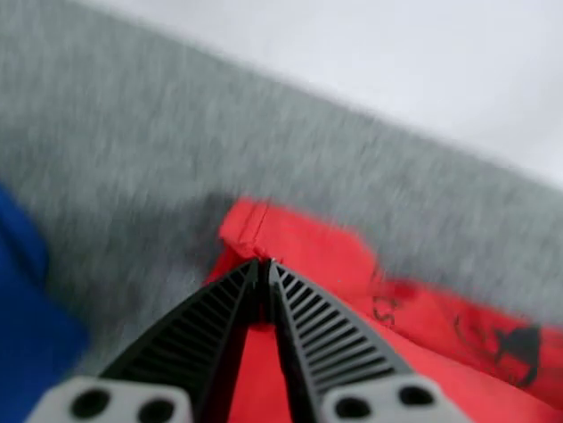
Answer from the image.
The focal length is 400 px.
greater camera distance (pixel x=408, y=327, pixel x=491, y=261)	Pixel x=491, y=261.
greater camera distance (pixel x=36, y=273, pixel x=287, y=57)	Pixel x=287, y=57.
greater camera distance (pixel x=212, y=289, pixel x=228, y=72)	Pixel x=228, y=72.
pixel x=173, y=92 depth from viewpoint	28.3 cm.
